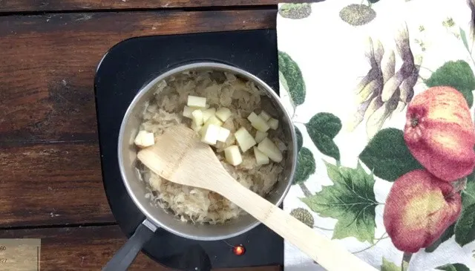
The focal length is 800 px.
Guess how far the saucepan rim at <188, 68> is from the lens.
[a] 33 in
[b] 48 in
a

Any idea how far the saucepan rim at <188, 68> is from the spot at pixel <50, 128>?
[a] 8 in
[b] 12 in
[c] 19 in
a

Find the distance between the spot at pixel <301, 135> and the spot at pixel <286, 221>.
[a] 23 in
[b] 2 in
[c] 5 in
[d] 11 in
c

Can you tell how far the spot at pixel <50, 134> is from the camera?
[a] 127 in
[b] 68 in
[c] 37 in
[d] 20 in
c

Need depth of the spot at pixel <301, 135> from the camera.
[a] 156 in
[b] 36 in
[c] 75 in
[d] 323 in
b

